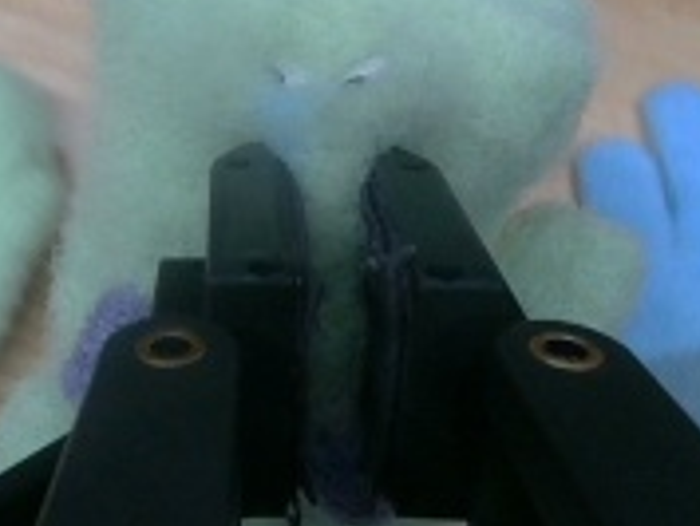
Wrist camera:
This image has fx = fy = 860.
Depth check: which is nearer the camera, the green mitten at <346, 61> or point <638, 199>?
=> I'd say the green mitten at <346, 61>.
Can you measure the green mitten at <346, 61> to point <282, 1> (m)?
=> 0.009 meters or so.
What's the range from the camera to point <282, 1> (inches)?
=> Somewhere near 3.5 inches.
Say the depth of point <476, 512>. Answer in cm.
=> It's roughly 8.0 centimeters from the lens.
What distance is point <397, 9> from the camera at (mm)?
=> 90 millimeters, roughly.
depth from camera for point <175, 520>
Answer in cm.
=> About 5.3 centimeters from the camera.
